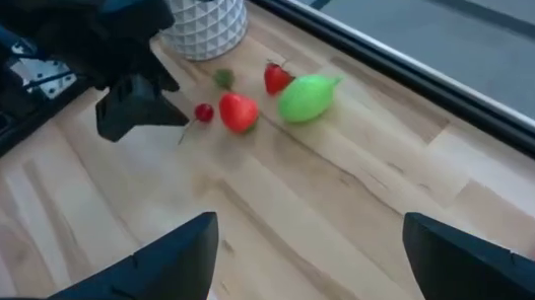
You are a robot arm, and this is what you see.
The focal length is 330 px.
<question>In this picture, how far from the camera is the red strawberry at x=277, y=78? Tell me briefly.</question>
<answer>41.2 cm, roughly.</answer>
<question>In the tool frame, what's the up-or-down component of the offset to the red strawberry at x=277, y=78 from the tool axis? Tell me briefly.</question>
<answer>Should be 1.8 cm up.</answer>
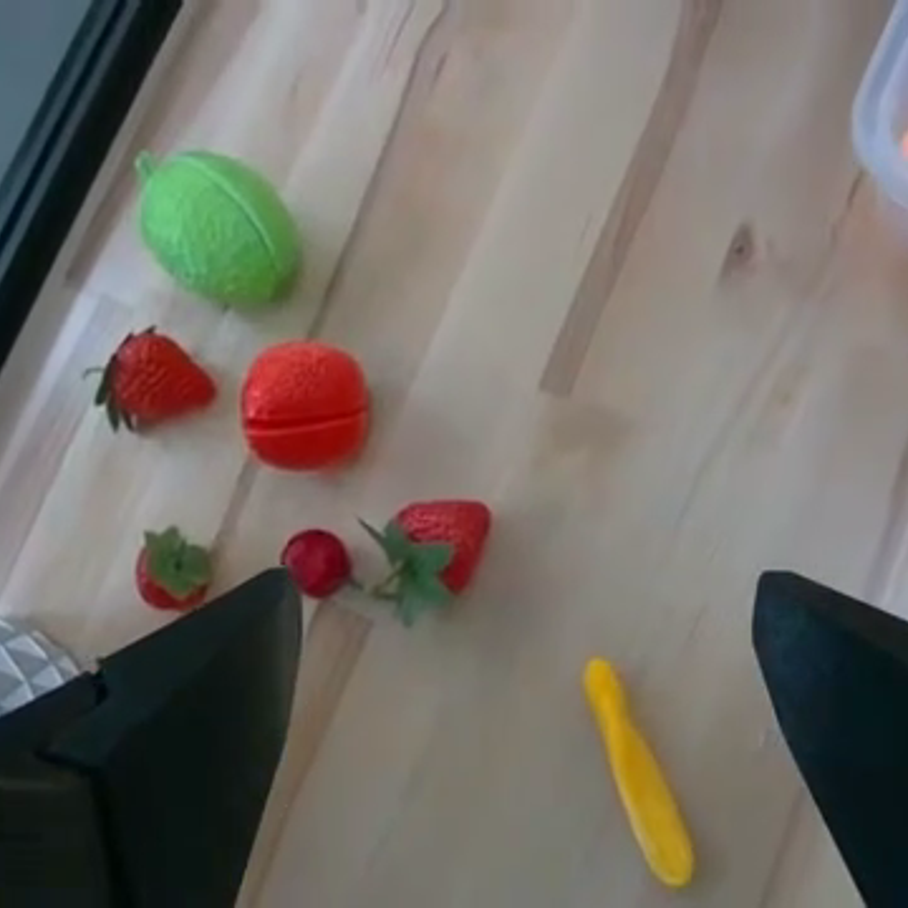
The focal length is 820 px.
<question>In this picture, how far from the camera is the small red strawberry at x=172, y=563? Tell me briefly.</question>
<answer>29.0 cm, roughly.</answer>
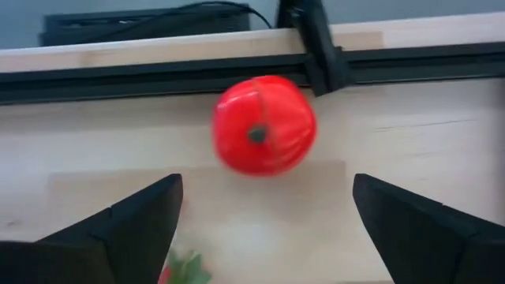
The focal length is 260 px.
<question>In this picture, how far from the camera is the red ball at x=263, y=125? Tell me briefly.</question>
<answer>12.8 cm, roughly.</answer>
